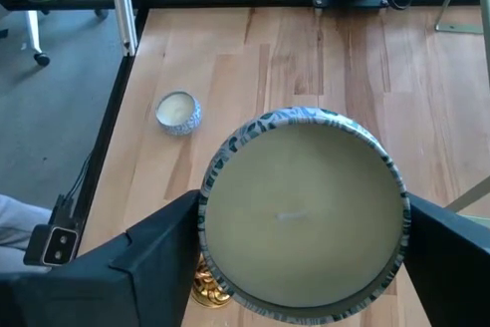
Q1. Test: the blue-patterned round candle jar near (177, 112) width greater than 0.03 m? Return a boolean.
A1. True

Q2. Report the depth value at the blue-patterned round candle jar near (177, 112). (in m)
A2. 0.463 m.

